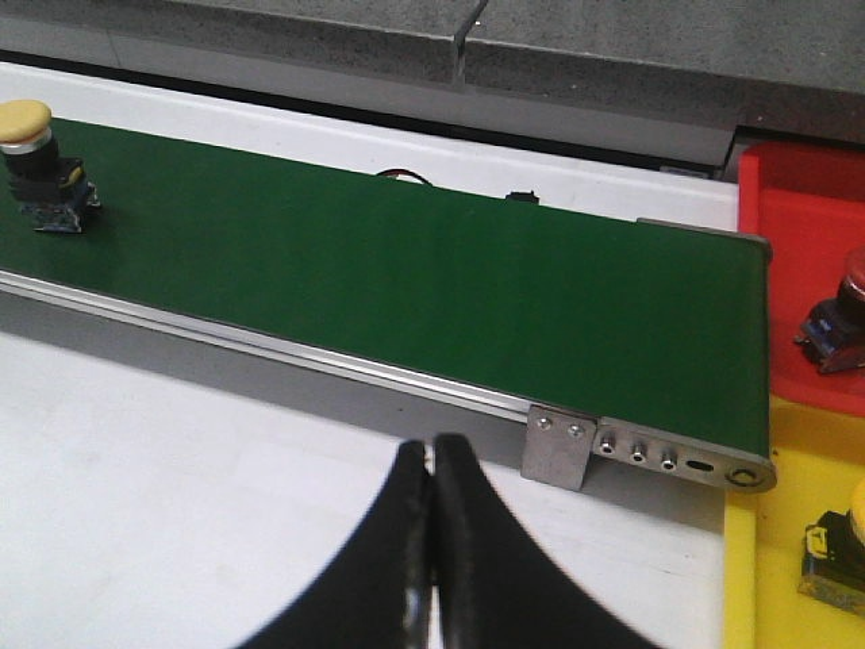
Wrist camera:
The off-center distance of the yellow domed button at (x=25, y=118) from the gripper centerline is 23.3 centimetres left.
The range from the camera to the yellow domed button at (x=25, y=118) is 38.0 centimetres.
